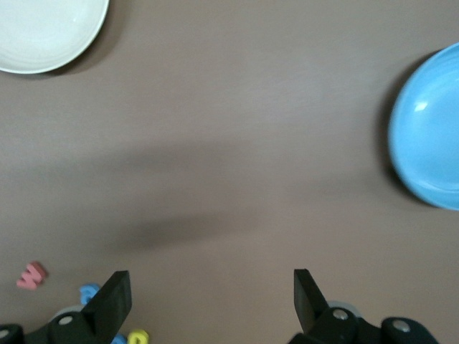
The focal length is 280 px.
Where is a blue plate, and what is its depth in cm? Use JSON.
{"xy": [424, 120], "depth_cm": 32.8}
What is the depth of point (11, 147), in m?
0.338
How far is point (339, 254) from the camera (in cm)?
36.4
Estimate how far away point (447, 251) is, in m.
0.364
